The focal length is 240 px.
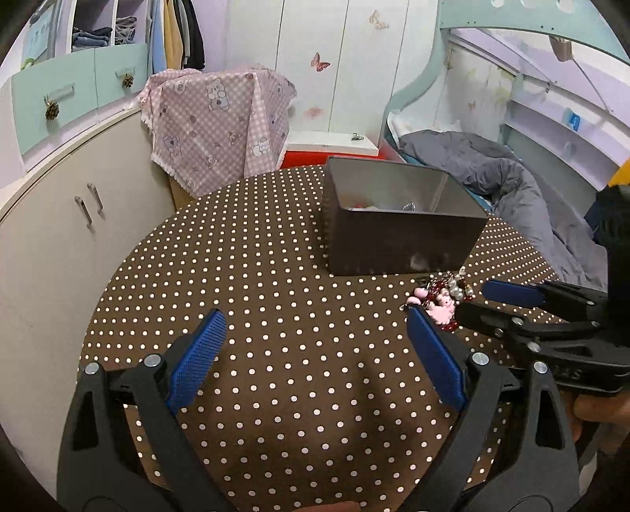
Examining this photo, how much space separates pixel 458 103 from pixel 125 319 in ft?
6.860

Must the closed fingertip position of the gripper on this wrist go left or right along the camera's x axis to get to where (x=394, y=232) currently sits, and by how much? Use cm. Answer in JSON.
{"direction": "right", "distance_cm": 5.9}

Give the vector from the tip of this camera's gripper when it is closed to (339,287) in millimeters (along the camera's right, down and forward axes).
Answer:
(19, 1, 66)

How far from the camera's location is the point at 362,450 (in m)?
0.101

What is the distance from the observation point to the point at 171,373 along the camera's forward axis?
62 mm

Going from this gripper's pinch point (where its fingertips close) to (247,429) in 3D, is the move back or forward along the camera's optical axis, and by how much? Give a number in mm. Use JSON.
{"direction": "back", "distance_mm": 24}

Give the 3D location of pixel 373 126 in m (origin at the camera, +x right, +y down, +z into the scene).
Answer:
(0.403, -0.833, 1.554)

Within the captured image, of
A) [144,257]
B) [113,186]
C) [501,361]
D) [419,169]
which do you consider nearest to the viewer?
[501,361]

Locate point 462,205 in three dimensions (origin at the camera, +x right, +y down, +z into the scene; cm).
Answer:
(15.1, -4.0, 21.7)

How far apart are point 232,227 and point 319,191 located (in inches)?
4.83

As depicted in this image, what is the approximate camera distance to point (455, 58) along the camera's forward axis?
1.150 m

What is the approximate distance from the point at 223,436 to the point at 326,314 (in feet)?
0.374

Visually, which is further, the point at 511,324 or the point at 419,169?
the point at 419,169

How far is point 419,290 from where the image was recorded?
18.5 centimetres

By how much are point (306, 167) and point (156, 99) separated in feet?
2.660

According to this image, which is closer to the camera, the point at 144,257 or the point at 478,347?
the point at 478,347

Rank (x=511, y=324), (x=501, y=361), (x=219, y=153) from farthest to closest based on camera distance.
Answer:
1. (x=219, y=153)
2. (x=501, y=361)
3. (x=511, y=324)

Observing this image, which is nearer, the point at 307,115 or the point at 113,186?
the point at 113,186

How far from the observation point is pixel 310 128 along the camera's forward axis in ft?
5.056

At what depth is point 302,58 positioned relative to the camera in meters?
1.203

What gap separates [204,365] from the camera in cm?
8.4

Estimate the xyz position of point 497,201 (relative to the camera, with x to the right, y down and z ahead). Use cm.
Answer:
(87.9, -20.7, 93.1)

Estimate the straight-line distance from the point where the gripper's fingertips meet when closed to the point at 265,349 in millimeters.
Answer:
52

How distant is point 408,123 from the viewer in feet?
4.704

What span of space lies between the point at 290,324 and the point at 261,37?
163.8cm

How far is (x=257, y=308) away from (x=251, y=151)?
30.74 inches

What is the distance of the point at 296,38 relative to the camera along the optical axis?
1103 mm
